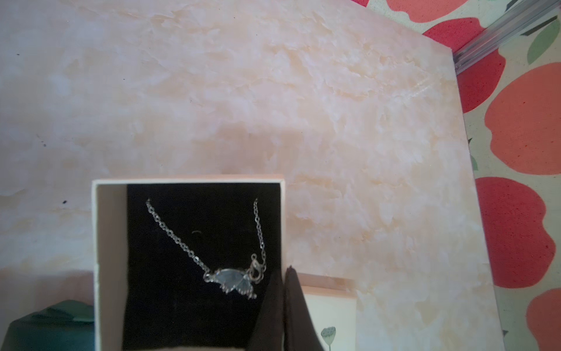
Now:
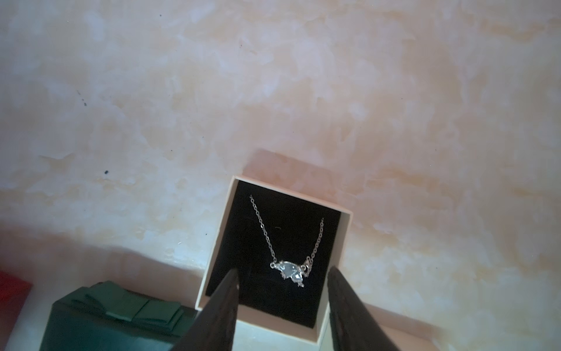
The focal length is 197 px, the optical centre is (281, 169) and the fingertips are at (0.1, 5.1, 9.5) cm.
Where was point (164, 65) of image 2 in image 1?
[126, 114]
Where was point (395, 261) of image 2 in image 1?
[313, 237]
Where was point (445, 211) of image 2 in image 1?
[337, 198]
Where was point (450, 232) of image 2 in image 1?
[343, 211]
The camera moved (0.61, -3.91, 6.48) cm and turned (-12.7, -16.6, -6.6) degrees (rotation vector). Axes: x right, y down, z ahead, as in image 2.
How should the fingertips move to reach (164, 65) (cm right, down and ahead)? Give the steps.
Match in image 1: (126, 114)
Lens distortion: small
Corrected for the turn = (126, 114) rotated by (12.7, 16.6, 6.6) degrees = (202, 63)
Disparity in x = 202 - 164 = 38 px
Pixels from centre = 202 - 281 = -79 px
Depth = (focal length * move right - pixels from centre * move ahead) / disparity = (197 * 0.61 - (-79) * 6.48) / 38 = (120.17 - (-511.92)) / 38 = 632.09 / 38 = 16.6 cm
Right of the camera ~ -9.9 cm
Down from the camera ~ -8.2 cm
From the fingertips = (right, down, depth) - fingertips = (-9.9, -8.2, 16.6) - (0.1, 5.1, 9.5) = (-10.0, -13.3, 7.1) cm
Is that point where the fingertips would close? no
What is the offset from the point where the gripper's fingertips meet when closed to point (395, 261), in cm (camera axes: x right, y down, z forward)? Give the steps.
Match in image 1: (313, 237)
Lens distortion: small
Corrected for the turn = (313, 237) rotated by (12.7, 16.6, 6.6) degrees = (367, 201)
Disparity in y = 201 - 261 = -60 px
Pixels from centre = 201 - 169 = 32 px
Depth = (focal length * move down - pixels from centre * move ahead) / disparity = (197 * (-3.91) - 32 * 6.48) / (-60) = (-770.27 - 207.36) / (-60) = -977.63 / (-60) = 16.3 cm
Right of the camera ~ 9.5 cm
Down from the camera ~ 7.1 cm
From the fingertips = (right, down, depth) - fingertips = (9.5, 7.1, 16.3) - (0.1, 5.1, 9.5) = (9.4, 2.0, 6.8) cm
Is that point where the fingertips would close? no
